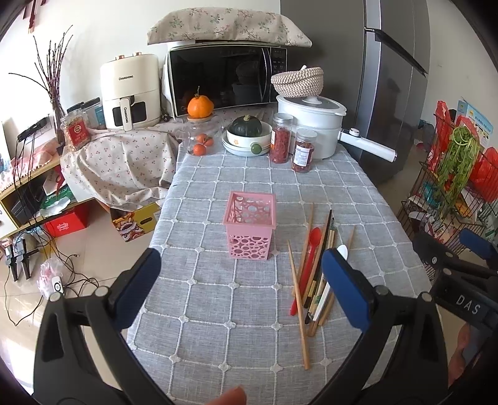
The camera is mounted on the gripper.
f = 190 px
Operator: Length of the straight line joining the squash at pixel (248, 125) and the red spoon at pixel (315, 235) in cm?
Robot: About 38.3 cm
Operator: Length of the straight line joining the microwave at pixel (234, 73) and the pink perforated utensil basket at pixel (248, 236) in cm?
Robot: About 57.5 cm
Operator: What's the grasp width for the pink perforated utensil basket at pixel (248, 236) in cm?
Robot: About 7.3 cm
Operator: Whats the length of the pink perforated utensil basket at pixel (248, 236)
[cm]
Robot: About 11.4 cm
Operator: Say which is nearer to the lens: the microwave at pixel (234, 73) or the red spoon at pixel (315, 235).
Robot: The red spoon
Operator: Let me know the depth of the pink perforated utensil basket at pixel (248, 236). [cm]
Robot: About 29.0 cm
